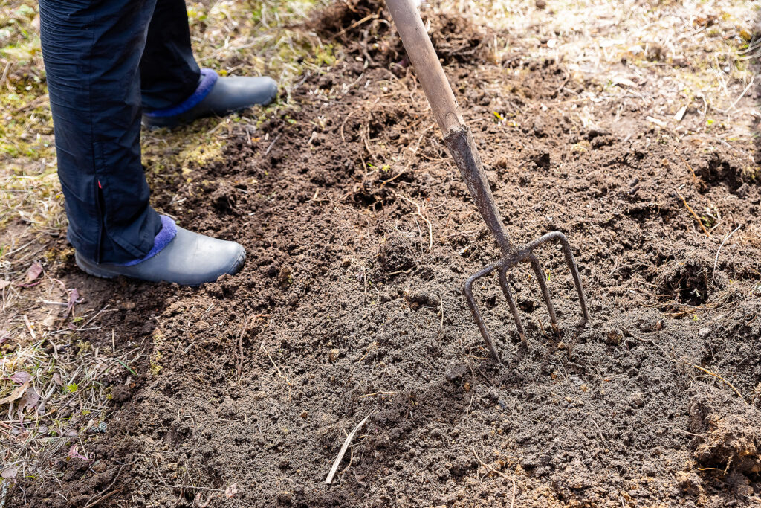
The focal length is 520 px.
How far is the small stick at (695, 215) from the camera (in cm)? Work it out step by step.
Endpoints: (675, 188), (710, 237)
Actual span ≈ 27.4 cm
Apparent span = √((710 - 675)² + (237 - 188)²) = 60 px
Depth = focal length · actual span / apparent span = 520 · 27.4 / 60 = 237.5 cm
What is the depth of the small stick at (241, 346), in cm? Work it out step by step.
Endpoints: (248, 316), (237, 383)
Actual span ≈ 29.2 cm
Apparent span = √((248 - 237)² + (383 - 316)²) = 68 px
Depth = focal length · actual span / apparent span = 520 · 29.2 / 68 = 223.3 cm
